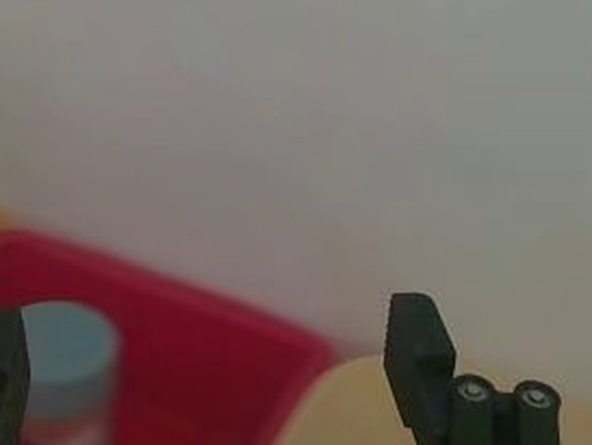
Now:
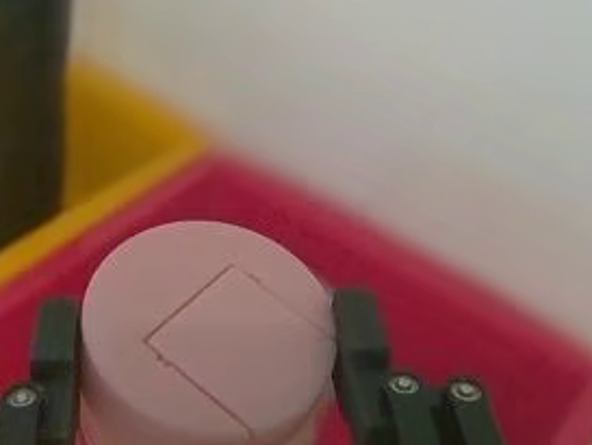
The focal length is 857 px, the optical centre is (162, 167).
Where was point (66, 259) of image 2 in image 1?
out of view
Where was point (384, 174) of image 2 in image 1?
[143, 223]
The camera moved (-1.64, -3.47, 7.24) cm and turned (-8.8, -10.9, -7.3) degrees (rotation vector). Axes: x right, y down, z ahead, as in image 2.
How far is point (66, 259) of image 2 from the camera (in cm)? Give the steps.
Match in image 1: out of view, so can't triangulate
Estimated depth ≈ 29.6 cm
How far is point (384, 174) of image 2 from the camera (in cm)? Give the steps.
Match in image 1: (143, 223)
Lens distortion: small
Without the rotation = (143, 223) rotated by (8.8, 10.9, 7.3) degrees = (309, 99)
Disparity in x = 309 - 384 = -75 px
Pixels from centre = 309 - 162 = 147 px
Depth = (focal length × move right - pixels from centre × move ahead) / disparity = (857 × (-1.64) - 147 × 7.24) / (-75) = (-1405.48 - 1064.28) / (-75) = -2469.76 / (-75) = 32.9 cm
